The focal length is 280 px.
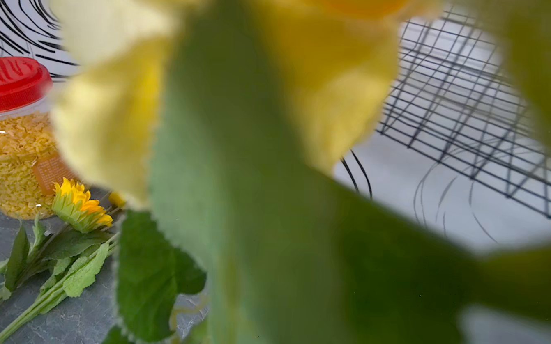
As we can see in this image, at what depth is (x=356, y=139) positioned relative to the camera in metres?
0.068

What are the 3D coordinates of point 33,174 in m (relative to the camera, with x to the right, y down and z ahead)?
(-0.337, 0.003, 0.361)

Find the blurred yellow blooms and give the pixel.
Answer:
[169,29]

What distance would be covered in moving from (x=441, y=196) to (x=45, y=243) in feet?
1.665

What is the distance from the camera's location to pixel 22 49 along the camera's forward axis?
442mm

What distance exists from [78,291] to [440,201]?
1.457ft

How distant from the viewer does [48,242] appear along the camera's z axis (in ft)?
1.164

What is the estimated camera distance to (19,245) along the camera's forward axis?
0.312 meters

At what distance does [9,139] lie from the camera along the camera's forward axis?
1.071 ft

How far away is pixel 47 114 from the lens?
348 mm

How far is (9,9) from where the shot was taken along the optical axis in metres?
0.403

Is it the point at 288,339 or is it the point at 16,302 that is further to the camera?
the point at 16,302

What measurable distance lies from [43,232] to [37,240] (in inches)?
0.46

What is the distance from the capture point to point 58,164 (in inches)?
14.96

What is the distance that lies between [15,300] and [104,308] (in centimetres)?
10.9

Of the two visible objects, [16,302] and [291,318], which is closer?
[291,318]

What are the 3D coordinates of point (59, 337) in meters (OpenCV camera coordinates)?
(-0.249, 0.176, 0.316)
